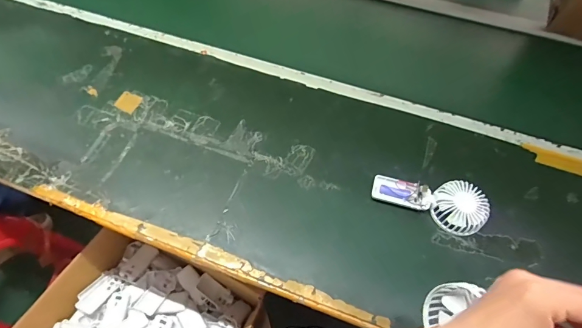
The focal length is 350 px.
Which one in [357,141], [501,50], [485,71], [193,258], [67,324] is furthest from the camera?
[485,71]

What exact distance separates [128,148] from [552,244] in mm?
738

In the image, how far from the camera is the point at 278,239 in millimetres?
577

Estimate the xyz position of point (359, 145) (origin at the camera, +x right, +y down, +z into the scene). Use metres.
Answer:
(0.129, -0.034, 0.661)

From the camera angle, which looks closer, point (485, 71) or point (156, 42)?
point (156, 42)

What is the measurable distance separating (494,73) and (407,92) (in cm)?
28.6

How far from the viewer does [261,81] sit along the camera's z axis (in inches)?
28.85

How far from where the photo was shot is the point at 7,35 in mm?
798

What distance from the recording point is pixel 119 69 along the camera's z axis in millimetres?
749

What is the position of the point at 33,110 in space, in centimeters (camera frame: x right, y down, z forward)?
(-49.6, -10.2, 70.0)

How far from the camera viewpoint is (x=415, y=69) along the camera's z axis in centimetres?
123.1

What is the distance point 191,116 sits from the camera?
27.20 inches

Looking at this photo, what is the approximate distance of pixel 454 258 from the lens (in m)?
0.546

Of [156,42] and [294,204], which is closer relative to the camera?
[294,204]

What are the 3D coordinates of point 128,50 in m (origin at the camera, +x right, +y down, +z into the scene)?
(-0.349, -0.243, 0.784)

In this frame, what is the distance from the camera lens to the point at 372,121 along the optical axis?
685 millimetres

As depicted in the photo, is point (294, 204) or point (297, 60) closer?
point (294, 204)

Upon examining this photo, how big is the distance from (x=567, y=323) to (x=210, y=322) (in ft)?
2.222

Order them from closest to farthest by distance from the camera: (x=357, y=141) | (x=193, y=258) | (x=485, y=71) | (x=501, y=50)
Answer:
1. (x=193, y=258)
2. (x=357, y=141)
3. (x=501, y=50)
4. (x=485, y=71)

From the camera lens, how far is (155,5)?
125.1 cm

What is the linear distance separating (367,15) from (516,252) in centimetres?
82.6

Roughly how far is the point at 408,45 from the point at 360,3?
0.696 feet

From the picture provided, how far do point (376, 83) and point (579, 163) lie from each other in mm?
752
